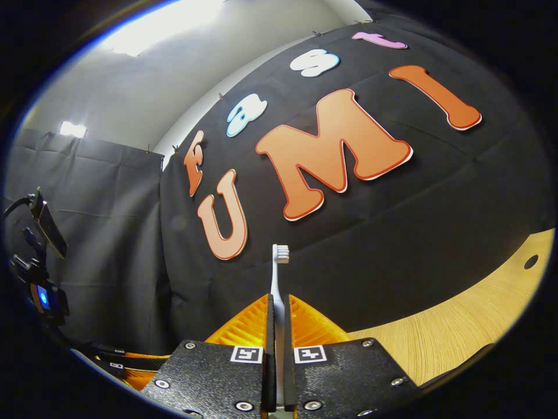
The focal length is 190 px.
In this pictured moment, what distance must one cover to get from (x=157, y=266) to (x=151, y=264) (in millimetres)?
39

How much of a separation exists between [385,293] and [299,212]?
1.033ft

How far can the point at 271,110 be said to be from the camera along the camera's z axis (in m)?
0.582

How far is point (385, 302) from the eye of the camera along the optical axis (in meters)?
0.319

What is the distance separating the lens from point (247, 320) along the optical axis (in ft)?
0.316

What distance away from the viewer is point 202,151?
0.846 metres

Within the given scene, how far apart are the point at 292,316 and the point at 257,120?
0.695 metres

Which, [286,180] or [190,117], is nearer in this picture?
[286,180]

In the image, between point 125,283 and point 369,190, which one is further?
point 125,283

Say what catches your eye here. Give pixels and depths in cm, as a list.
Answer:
- black cloth wall (425, 220): 29.9 cm
- toothbrush (278, 299): 13.0 cm

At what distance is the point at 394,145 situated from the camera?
34.4 centimetres

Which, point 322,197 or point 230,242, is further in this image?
point 230,242

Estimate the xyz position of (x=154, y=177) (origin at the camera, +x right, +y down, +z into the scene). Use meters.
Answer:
(-0.870, -0.264, 1.076)

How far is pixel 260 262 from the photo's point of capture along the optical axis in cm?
54.6

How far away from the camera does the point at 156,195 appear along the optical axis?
41.28 inches

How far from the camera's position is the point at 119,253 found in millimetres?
681

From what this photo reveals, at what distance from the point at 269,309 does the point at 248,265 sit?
0.481m

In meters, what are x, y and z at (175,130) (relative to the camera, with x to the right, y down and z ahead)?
(-1.028, -0.914, 1.503)
